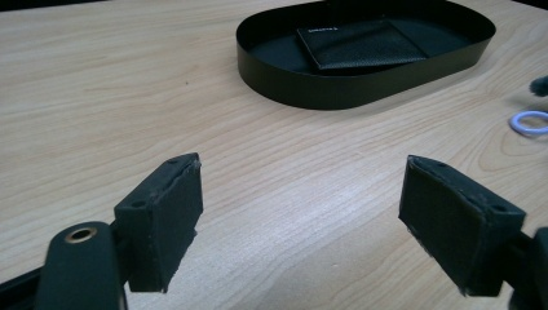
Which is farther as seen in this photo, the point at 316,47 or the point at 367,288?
the point at 316,47

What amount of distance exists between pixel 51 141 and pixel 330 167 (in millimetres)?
193

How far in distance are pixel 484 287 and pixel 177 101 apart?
0.737 ft

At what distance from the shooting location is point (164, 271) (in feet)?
0.235

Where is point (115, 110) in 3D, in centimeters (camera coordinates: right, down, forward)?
(-12.5, -3.6, 22.1)

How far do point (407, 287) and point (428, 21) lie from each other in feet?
1.217

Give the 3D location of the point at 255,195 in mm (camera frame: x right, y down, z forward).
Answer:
(-11, 24, 169)

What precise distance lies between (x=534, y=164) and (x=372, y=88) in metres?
0.125

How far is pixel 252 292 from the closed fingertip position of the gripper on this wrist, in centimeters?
6.2

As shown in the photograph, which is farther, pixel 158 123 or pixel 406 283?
pixel 158 123

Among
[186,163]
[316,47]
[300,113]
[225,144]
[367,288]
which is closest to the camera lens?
[186,163]

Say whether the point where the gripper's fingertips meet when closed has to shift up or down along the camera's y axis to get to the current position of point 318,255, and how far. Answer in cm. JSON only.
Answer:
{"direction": "down", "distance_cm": 4.4}

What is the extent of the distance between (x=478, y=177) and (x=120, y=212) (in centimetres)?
21.2

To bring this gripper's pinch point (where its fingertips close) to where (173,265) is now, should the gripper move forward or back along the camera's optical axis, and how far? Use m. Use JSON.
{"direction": "back", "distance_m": 0.037}

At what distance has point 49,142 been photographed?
19.2 centimetres

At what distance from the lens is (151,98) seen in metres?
0.233

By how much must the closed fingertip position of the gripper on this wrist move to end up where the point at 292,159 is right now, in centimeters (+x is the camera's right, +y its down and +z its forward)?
(0.3, -0.5, 7.8)

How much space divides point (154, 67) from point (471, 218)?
27.8 cm

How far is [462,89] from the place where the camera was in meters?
0.266

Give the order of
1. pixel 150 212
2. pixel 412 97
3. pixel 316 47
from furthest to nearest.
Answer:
1. pixel 316 47
2. pixel 412 97
3. pixel 150 212

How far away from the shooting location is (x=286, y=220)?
158 millimetres

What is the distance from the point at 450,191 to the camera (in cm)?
7.5

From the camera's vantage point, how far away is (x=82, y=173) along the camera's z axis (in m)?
0.174

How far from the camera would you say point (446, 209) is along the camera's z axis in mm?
76

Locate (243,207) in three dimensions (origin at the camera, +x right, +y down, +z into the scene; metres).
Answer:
(-0.018, 0.030, 0.163)

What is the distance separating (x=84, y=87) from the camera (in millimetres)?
241

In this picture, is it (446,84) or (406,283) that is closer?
(406,283)
